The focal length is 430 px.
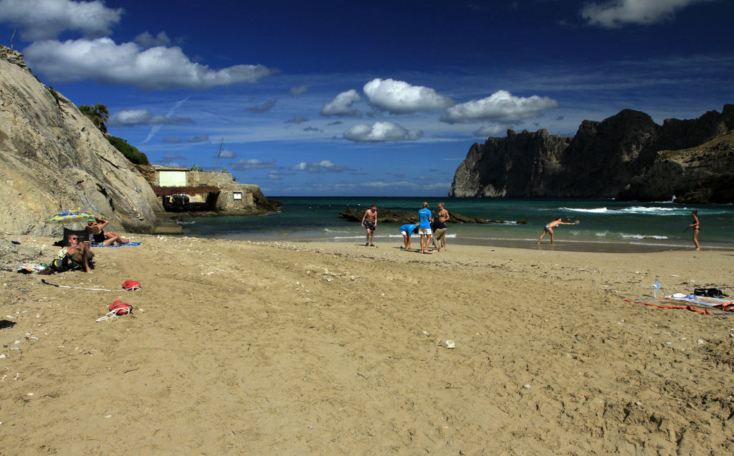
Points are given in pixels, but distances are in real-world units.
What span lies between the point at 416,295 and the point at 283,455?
4.90 metres

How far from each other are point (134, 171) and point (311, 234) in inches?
646

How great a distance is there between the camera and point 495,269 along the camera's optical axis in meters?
11.6

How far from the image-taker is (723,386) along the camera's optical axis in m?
4.42

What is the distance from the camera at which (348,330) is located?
6.02 metres

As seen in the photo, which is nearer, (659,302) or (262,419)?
(262,419)

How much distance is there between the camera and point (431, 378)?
4711 millimetres

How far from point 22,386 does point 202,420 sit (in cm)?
169

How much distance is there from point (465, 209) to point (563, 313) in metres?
65.6

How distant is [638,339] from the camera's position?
5.80 m

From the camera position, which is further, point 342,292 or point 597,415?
point 342,292

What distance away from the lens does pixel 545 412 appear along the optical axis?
4.09 m

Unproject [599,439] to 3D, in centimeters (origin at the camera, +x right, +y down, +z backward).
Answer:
(199, 181, -371)

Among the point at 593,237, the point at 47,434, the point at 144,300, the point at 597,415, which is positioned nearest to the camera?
the point at 47,434

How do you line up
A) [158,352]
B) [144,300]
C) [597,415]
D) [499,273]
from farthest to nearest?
[499,273] > [144,300] > [158,352] > [597,415]

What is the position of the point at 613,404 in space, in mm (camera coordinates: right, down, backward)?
(2378, 1700, -4195)

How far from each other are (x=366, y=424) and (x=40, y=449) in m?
2.48

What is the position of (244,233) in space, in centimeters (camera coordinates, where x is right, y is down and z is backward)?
(-742, 32, -2620)

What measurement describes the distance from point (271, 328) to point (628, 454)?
13.6ft

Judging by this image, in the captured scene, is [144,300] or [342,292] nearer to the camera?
[144,300]

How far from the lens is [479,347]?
5566 mm

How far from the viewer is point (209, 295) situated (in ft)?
23.1

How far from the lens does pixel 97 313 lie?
5.67m
